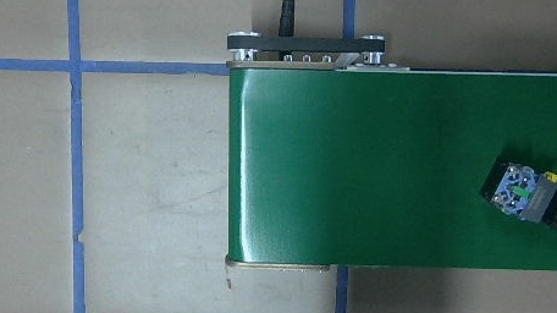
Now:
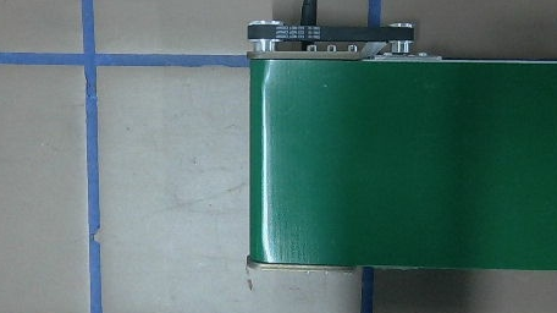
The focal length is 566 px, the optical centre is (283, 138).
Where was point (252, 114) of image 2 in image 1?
[231, 120]
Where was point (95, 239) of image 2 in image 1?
[79, 239]
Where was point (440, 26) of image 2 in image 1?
[411, 37]
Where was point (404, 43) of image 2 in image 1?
[376, 54]
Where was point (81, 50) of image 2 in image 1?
[66, 57]
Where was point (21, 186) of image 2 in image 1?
[7, 188]
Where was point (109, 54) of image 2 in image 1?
[93, 61]
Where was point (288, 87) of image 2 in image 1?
[266, 95]
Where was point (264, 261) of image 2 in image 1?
[242, 260]
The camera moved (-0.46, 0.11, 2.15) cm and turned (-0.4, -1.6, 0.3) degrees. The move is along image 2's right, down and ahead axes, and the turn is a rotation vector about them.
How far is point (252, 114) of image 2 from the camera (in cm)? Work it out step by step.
In image 1: (231, 120)
Lens distortion: small
Without the rotation = (231, 120) rotated by (0.4, 1.6, -0.3) degrees = (247, 116)
Parallax in x = 247 - 252 = -5 px, too small to triangulate
Estimated depth: about 40.9 cm
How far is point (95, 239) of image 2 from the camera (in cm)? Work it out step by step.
In image 1: (79, 239)
Lens distortion: small
Without the rotation = (79, 239) rotated by (0.4, 1.6, -0.3) degrees = (97, 235)
Parallax in y = 235 - 239 = -4 px, too small to triangulate
Estimated depth: about 50.0 cm
